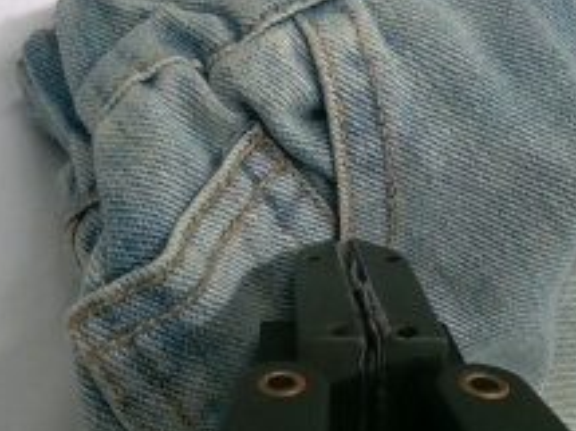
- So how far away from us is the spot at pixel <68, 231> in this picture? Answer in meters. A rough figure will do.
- Depth: 0.12 meters.
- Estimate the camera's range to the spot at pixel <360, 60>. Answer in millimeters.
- 126 millimeters, roughly.
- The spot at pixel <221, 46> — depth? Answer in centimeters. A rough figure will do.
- Somewhere near 10 centimeters.
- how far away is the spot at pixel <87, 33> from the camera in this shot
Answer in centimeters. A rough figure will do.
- I'd say 11 centimeters.
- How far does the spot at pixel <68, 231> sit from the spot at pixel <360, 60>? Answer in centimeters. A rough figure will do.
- I'd say 7 centimeters.
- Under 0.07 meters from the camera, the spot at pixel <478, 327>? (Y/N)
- N
